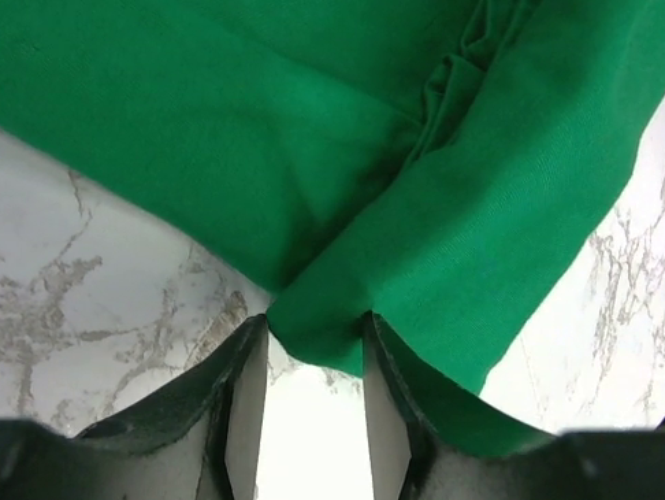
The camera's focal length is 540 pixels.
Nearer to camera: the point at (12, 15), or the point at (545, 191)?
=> the point at (12, 15)
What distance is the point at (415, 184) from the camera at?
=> 15.7 cm.
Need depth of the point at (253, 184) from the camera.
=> The point at (253, 184) sits about 14.3 cm away.
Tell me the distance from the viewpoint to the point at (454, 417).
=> 8.0 cm or so.
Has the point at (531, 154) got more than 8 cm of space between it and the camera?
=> yes
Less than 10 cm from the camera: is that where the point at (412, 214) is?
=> no
